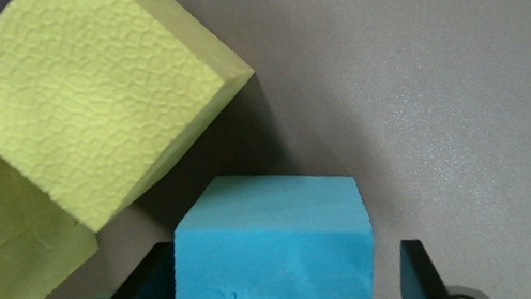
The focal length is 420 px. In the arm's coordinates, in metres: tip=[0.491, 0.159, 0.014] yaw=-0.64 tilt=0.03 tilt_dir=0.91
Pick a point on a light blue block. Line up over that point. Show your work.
Light blue block: pixel (273, 251)
Going straight down, the gripper lands at: (289, 251)
Offset right in the picture ≈ -0.002 m
Offset up in the picture ≈ 0.020 m
Picture right, in the arm's axes = (cos(yaw), sin(yaw)) = (cos(-0.64), sin(-0.64)) = (0.802, -0.597)
Picture up, in the arm's axes = (-sin(yaw), cos(yaw)) = (0.597, 0.802)
Move = offset right × picture right + offset up × picture up = -0.002 × (0.802, -0.597) + 0.020 × (0.597, 0.802) = (0.010, 0.017) m
New position = tip + move = (0.491, 0.159) + (0.010, 0.017) = (0.501, 0.176) m
Length of the move = √(0.010² + 0.017²) = 0.01972 m
Lined up to begin with (within 0.02 m)? 0.01972 < 0.02, so yes
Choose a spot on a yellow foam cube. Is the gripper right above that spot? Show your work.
Yellow foam cube: pixel (99, 79)
Going straight down, the gripper lands at: (289, 251)
Offset right in the picture ≈ -0.050 m
Offset up in the picture ≈ 0.070 m
Picture right, in the arm's axes = (cos(yaw), sin(yaw)) = (cos(-0.64), sin(-0.64)) = (0.802, -0.597)
Picture up, in the arm's axes = (-sin(yaw), cos(yaw)) = (0.597, 0.802)
Move = offset right × picture right + offset up × picture up = -0.050 × (0.802, -0.597) + 0.070 × (0.597, 0.802) = (0.002, 0.086) m
New position = tip + move = (0.491, 0.159) + (0.002, 0.086) = (0.493, 0.245) m
Length of the move = √(0.002² + 0.086²) = 0.086 m
Lined up (within 0.02 m)? 0.086 ≥ 0.02, so no
